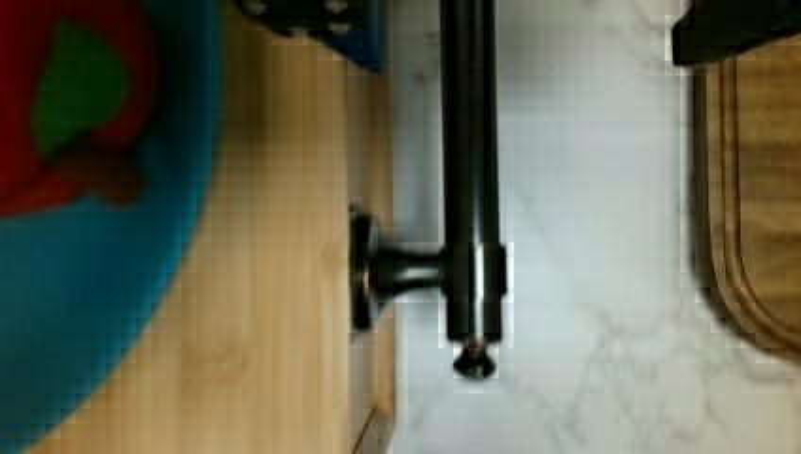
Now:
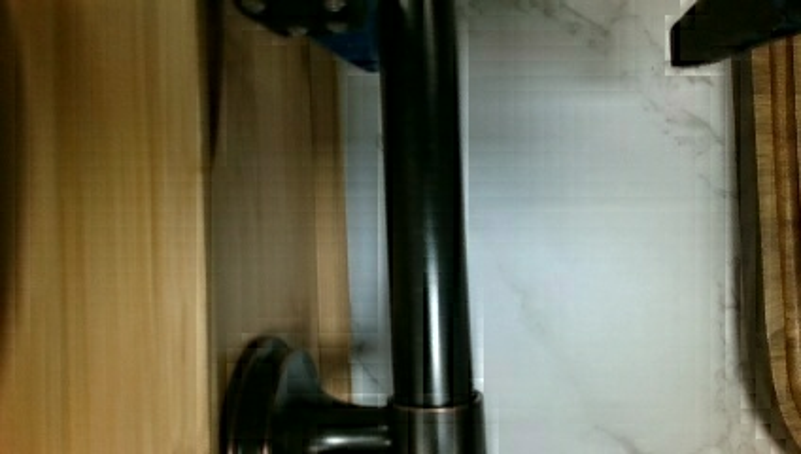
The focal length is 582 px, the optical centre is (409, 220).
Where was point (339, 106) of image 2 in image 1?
[386, 51]
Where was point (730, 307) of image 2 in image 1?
[684, 211]
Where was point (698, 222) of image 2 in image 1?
[662, 146]
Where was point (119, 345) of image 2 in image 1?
[287, 180]
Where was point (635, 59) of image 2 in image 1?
[619, 19]
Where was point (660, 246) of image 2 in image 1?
[633, 165]
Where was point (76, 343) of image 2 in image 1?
[258, 179]
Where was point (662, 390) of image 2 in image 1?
[631, 274]
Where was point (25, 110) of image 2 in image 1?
[220, 27]
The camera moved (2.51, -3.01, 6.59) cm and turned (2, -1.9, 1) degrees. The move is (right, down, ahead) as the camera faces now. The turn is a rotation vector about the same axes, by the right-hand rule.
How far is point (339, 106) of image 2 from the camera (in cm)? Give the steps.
In image 1: (386, 51)
Lens distortion: small
Corrected for the turn = (386, 51) rotated by (-2, 1.9, -1) degrees = (403, 73)
Disparity in x = 403 - 339 = 64 px
Pixels from centre = 403 - 409 = -6 px
Depth = (focal length · move right - pixels from centre · move ahead) / disparity = (582 · 2.51 - (-6) · 6.59) / 64 = (1460.82 - (-39.54)) / 64 = 1500.36 / 64 = 23.4 cm
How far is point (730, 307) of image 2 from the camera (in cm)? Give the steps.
In image 1: (684, 211)
Lens distortion: small
Corrected for the turn = (684, 211) rotated by (-2, 1.9, -1) degrees = (708, 226)
Disparity in y = 226 - 307 = -81 px
Pixels from centre = 226 - 220 = 6 px
Depth = (focal length · move down - pixels from centre · move ahead) / disparity = (582 · (-3.01) - 6 · 6.59) / (-81) = (-1751.82 - 39.54) / (-81) = -1791.36 / (-81) = 22.1 cm
